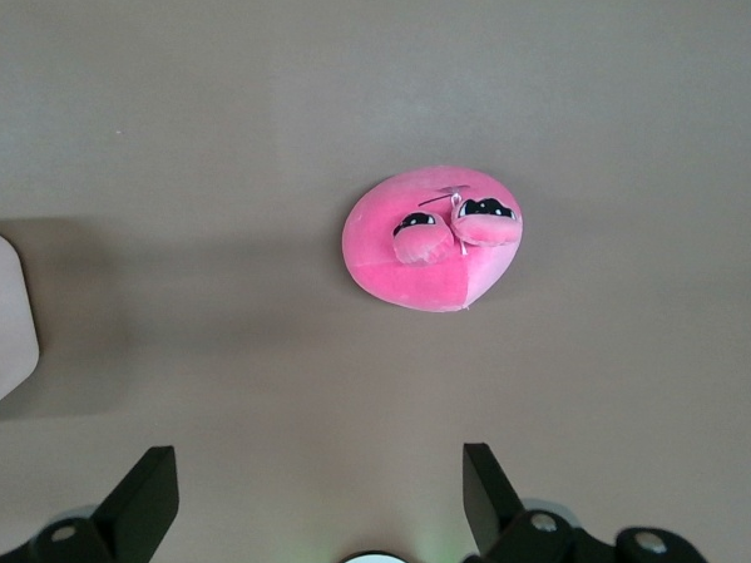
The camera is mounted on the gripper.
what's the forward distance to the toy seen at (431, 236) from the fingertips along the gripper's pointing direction 23.0 centimeters
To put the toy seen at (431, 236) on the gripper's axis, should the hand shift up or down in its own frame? up
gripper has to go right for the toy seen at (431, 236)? yep
